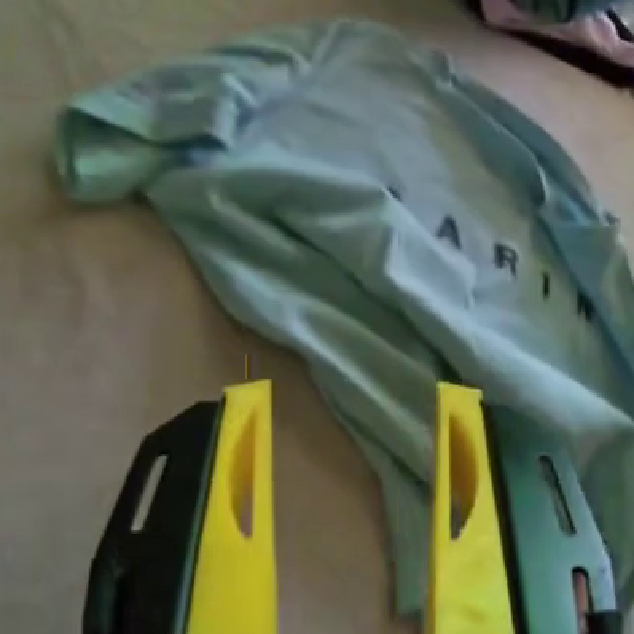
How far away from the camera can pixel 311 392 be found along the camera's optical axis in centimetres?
20.3

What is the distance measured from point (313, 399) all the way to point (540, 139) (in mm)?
264

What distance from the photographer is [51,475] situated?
152 mm

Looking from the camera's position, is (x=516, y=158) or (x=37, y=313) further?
(x=516, y=158)

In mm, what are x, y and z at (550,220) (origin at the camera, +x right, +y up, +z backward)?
(163, 73, -292)

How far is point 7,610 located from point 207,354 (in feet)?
0.453

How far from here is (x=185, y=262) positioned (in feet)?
0.670

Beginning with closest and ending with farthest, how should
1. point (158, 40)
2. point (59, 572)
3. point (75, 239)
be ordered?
point (59, 572), point (75, 239), point (158, 40)

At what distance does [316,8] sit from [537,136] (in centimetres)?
19.0

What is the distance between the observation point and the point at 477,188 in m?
0.285

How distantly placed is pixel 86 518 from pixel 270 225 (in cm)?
15.2

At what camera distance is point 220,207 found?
0.209 m

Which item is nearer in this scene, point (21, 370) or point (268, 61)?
point (21, 370)

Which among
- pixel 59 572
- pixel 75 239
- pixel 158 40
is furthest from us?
pixel 158 40

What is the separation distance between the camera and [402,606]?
0.179 m

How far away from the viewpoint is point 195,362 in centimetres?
18.9

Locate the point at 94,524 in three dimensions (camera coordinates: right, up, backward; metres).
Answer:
(-0.089, -0.077, -0.151)

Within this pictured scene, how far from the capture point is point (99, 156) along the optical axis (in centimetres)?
20.3

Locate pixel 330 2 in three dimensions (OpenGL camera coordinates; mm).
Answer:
(6, 246, -309)

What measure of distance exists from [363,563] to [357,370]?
0.089 meters

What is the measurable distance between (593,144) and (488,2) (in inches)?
6.75

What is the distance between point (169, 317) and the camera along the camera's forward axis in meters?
0.192
